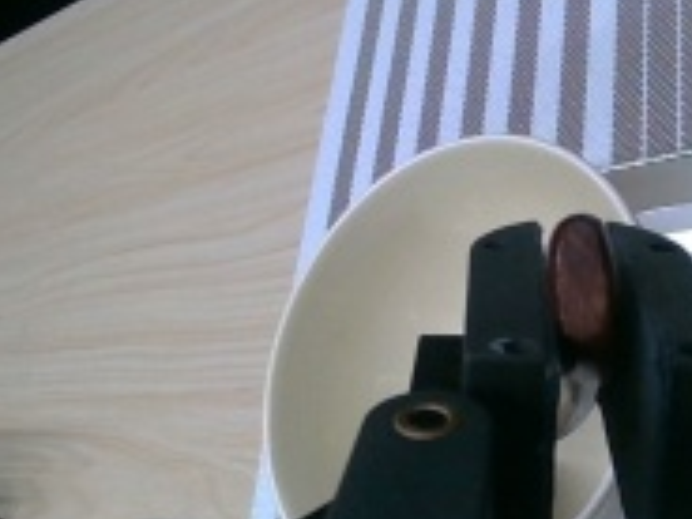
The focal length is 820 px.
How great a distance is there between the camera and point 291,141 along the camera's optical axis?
1.333 ft

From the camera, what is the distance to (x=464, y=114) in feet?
1.085

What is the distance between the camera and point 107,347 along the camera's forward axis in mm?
452

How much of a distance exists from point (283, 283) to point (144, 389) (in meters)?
0.095

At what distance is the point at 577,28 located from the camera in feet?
1.001

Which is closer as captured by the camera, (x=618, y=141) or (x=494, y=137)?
(x=494, y=137)

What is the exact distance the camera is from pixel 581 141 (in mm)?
285

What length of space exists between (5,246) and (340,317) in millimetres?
397

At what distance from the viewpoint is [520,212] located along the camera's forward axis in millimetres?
233

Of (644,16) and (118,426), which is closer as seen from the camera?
(644,16)

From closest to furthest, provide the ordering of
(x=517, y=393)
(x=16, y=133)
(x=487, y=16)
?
(x=517, y=393) → (x=487, y=16) → (x=16, y=133)

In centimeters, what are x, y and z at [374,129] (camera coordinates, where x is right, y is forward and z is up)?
(1.4, 36.6, 5.8)

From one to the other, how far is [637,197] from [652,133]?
0.031m

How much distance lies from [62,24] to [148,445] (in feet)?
1.329

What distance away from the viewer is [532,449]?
7.6 centimetres

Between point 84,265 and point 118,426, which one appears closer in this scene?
point 118,426

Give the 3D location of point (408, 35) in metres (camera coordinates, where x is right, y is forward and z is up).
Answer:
(0.029, 0.374, 0.103)

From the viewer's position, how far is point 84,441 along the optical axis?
1.424 feet

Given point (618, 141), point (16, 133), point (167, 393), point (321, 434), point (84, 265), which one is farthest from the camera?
point (16, 133)

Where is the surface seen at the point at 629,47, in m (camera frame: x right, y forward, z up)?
(0.104, 0.284, 0.078)

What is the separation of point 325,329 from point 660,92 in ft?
0.456

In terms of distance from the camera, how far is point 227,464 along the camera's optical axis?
0.355 meters

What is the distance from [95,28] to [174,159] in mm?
204
